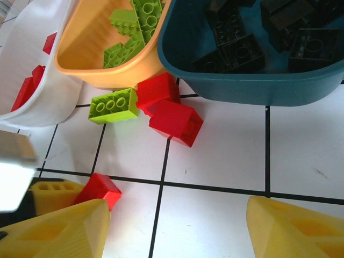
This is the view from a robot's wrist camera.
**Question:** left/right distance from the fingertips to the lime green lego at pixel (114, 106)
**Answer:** left: 7.3cm

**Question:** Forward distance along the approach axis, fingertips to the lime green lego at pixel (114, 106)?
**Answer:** 17.8cm

